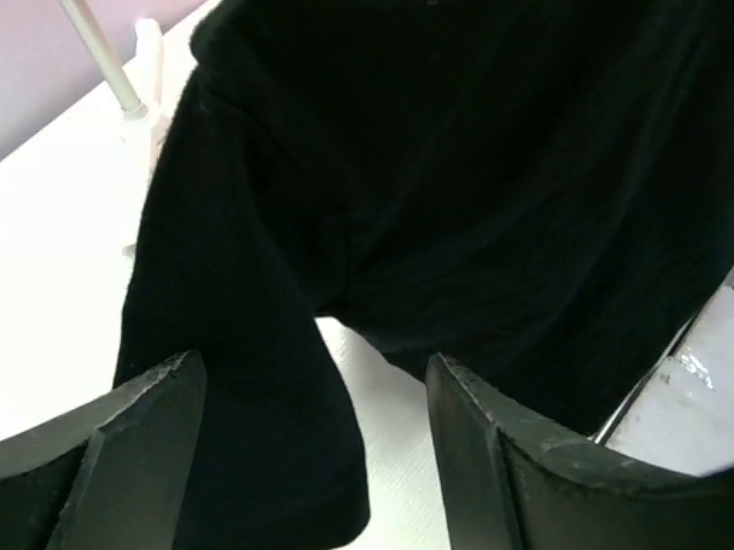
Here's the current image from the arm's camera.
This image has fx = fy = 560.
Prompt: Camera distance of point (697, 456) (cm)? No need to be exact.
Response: 45

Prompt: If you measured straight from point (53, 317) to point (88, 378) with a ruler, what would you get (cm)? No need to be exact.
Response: 9

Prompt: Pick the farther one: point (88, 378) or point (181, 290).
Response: point (88, 378)

